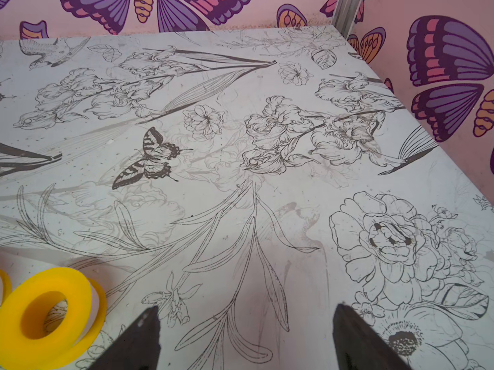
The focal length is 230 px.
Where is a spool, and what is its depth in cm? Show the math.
Pixel: (26, 349)
Endpoints: (15, 290), (80, 355)
Apparent span = sqrt((80 - 15)^2 + (355 - 290)^2) = 92 px
True span ≈ 6.1 cm
Distance from the camera = focal length * true span / apparent span = 230 * 6.1 / 92 = 15.2 cm
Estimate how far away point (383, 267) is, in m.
0.204
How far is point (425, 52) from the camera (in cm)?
35.1
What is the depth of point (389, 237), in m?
0.220
